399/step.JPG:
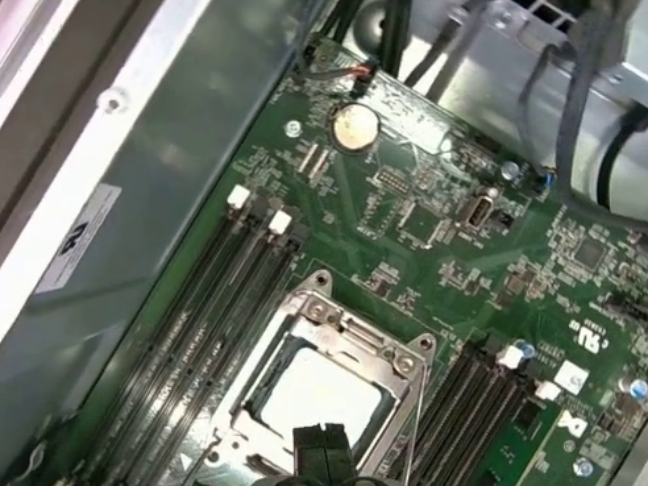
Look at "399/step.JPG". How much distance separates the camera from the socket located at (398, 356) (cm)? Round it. around 23 centimetres
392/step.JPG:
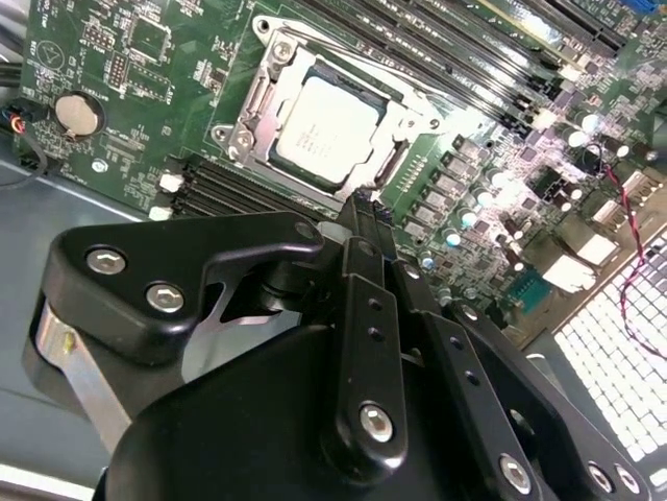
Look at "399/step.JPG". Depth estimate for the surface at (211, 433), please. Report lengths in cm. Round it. around 23 centimetres
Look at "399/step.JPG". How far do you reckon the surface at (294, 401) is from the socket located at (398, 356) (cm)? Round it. around 5 centimetres
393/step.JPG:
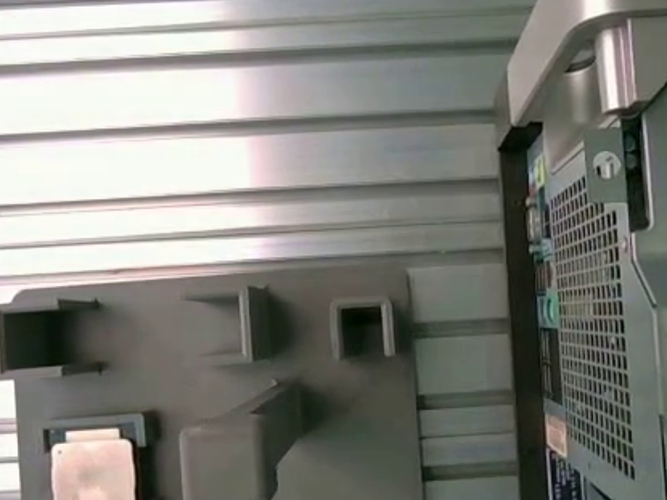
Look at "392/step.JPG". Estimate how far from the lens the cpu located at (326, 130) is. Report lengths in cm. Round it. around 20 centimetres
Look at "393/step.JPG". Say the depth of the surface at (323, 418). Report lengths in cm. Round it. around 35 centimetres
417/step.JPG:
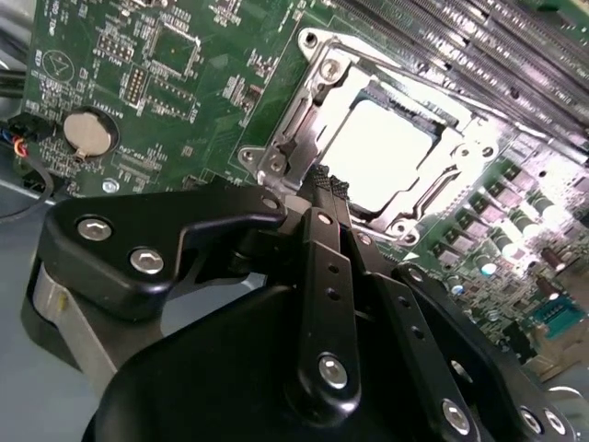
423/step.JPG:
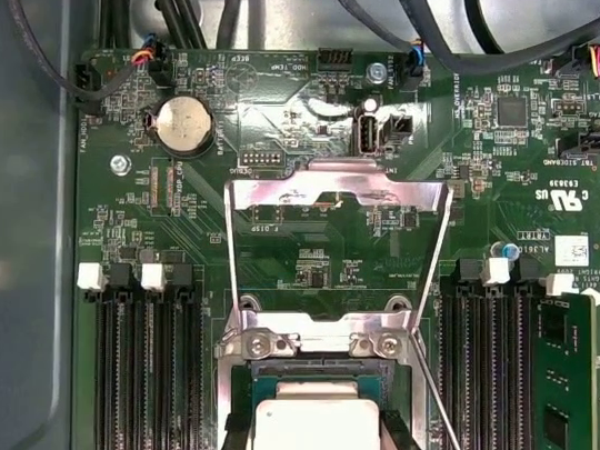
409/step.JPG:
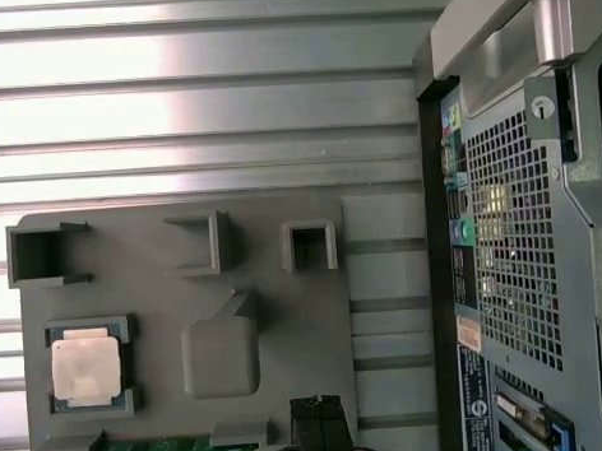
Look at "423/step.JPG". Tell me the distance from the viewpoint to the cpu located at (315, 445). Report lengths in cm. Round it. around 13 centimetres
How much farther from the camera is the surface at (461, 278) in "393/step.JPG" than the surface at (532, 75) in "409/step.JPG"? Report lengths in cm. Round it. 14 centimetres
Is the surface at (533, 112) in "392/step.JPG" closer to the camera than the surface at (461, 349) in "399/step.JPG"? yes
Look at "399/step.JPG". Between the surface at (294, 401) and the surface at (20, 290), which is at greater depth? the surface at (294, 401)
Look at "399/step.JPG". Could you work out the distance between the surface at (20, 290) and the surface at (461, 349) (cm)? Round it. around 20 centimetres
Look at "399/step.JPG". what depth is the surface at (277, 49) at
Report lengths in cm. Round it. around 21 centimetres
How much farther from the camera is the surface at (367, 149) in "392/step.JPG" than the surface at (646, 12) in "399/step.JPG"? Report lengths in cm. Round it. 4 centimetres
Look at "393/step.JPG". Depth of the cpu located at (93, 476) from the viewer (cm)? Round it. around 34 centimetres
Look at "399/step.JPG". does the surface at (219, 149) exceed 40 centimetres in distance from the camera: no
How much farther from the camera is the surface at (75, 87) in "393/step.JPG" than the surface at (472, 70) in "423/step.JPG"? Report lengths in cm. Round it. 22 centimetres
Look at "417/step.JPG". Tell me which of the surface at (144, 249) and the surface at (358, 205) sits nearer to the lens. the surface at (144, 249)
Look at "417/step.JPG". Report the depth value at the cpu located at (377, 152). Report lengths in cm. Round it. around 16 centimetres
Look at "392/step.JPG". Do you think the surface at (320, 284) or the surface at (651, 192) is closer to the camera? the surface at (320, 284)
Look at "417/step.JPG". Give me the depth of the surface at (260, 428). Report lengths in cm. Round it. around 6 centimetres
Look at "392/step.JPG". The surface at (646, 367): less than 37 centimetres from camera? yes
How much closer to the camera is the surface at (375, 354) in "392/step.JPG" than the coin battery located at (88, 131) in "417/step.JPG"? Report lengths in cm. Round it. 8 centimetres
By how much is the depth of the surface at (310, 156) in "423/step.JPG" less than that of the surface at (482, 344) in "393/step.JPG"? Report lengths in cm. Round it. 18 centimetres
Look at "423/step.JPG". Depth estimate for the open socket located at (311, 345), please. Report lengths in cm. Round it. around 15 centimetres
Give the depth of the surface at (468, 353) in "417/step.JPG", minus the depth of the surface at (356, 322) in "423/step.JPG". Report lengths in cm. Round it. -6 centimetres
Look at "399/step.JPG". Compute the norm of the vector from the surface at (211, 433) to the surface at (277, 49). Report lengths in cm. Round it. around 17 centimetres
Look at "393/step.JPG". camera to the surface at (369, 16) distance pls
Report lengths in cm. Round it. around 37 centimetres
